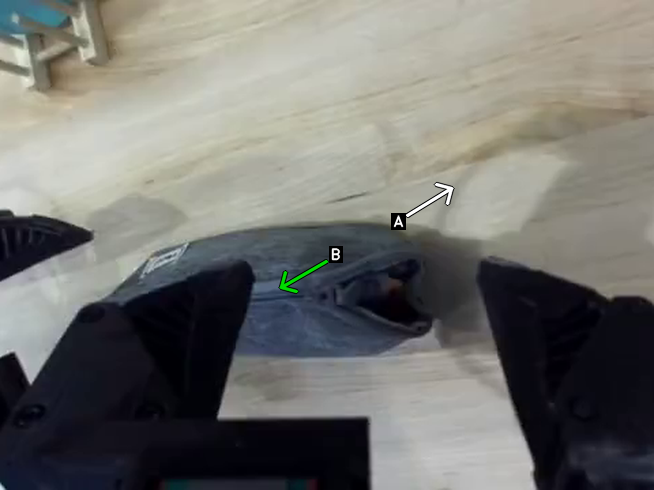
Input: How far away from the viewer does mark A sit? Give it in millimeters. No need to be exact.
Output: 322mm.
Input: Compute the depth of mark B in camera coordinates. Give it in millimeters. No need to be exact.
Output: 279mm.
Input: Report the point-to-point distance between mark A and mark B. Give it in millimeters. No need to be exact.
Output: 130mm.
